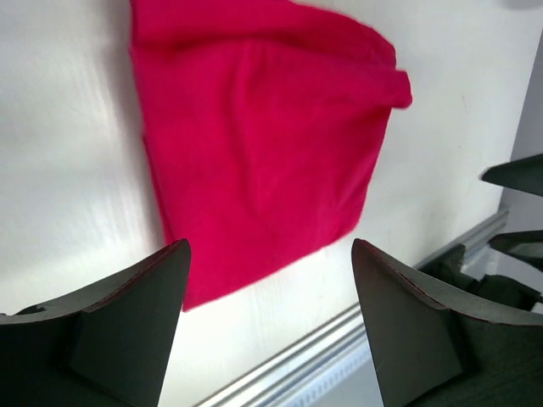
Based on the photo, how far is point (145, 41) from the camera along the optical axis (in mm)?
185

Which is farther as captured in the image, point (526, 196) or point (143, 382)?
point (526, 196)

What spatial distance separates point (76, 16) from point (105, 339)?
0.625 ft

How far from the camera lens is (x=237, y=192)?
0.844ft

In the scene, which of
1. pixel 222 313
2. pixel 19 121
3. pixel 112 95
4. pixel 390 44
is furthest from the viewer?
pixel 222 313

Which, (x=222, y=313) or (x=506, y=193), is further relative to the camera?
(x=506, y=193)

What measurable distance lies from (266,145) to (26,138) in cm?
15.2

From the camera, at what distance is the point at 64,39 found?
0.185 meters

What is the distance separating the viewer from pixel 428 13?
364mm

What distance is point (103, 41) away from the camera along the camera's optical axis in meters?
0.196

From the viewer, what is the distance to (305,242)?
318mm

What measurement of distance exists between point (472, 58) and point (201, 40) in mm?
413

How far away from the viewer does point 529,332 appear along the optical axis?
4.7 centimetres

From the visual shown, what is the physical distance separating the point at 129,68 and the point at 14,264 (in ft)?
0.465

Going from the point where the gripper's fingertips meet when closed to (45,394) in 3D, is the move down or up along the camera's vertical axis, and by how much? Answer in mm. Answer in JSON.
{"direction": "down", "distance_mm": 18}

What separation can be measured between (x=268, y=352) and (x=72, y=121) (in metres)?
0.306

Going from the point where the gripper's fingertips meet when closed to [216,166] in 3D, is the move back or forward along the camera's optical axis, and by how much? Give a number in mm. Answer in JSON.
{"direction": "forward", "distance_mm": 91}

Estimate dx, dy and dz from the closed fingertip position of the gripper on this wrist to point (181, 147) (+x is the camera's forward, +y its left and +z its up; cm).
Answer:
(7.0, 5.9, 5.7)

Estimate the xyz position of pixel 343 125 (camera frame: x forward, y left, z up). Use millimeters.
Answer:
(287, -60, 72)

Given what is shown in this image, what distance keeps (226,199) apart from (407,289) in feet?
0.598

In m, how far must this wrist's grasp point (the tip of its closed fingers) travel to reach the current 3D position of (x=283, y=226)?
0.144

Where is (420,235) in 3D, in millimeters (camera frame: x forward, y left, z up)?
(516, -229, -41)

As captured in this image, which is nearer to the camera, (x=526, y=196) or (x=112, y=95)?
(x=112, y=95)

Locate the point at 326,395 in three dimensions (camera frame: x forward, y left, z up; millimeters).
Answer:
(492, -78, -278)

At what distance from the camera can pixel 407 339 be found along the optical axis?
3.54 inches

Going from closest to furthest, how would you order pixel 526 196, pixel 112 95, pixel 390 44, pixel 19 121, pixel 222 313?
pixel 19 121
pixel 112 95
pixel 390 44
pixel 222 313
pixel 526 196

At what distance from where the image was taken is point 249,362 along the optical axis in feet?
1.205
